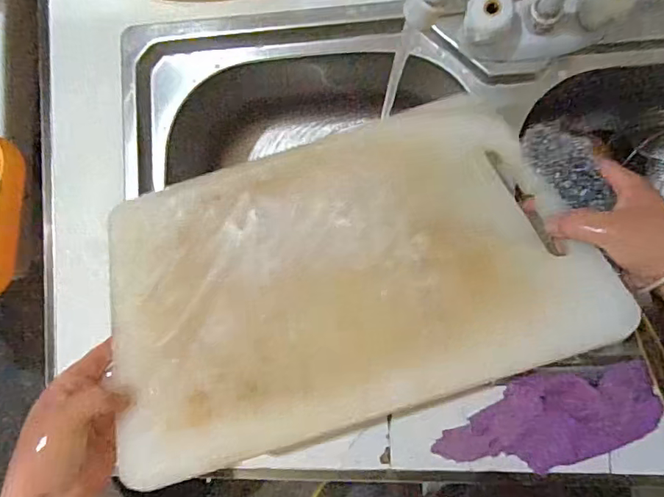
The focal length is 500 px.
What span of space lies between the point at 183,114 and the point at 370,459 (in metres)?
0.43

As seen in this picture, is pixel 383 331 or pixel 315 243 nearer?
pixel 383 331

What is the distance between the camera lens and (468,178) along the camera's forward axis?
45.6 cm

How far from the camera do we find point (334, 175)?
473 mm

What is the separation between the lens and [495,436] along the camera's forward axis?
1.597 ft

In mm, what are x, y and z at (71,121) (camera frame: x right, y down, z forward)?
(-305, -148, 575)

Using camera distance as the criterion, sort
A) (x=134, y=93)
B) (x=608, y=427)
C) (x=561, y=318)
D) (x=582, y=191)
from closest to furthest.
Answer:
(x=561, y=318)
(x=582, y=191)
(x=608, y=427)
(x=134, y=93)

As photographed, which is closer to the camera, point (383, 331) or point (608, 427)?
point (383, 331)

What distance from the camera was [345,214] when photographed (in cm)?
44.8

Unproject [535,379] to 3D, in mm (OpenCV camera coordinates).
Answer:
(193, 125, 479)

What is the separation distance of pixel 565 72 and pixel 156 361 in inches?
19.22

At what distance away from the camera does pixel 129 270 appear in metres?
0.44

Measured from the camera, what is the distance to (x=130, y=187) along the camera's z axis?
546 millimetres

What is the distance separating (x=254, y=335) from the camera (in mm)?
385

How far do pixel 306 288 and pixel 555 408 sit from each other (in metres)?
0.26

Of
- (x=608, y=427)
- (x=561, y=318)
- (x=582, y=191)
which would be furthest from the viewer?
(x=608, y=427)

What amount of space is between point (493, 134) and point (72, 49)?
1.574ft

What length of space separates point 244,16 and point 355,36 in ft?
0.41

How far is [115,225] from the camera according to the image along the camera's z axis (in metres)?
0.48

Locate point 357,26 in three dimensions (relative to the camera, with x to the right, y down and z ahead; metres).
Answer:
(0.027, -0.247, 0.564)

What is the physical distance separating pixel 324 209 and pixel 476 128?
0.557 ft

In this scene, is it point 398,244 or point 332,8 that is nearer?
point 398,244

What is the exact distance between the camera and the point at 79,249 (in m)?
0.57
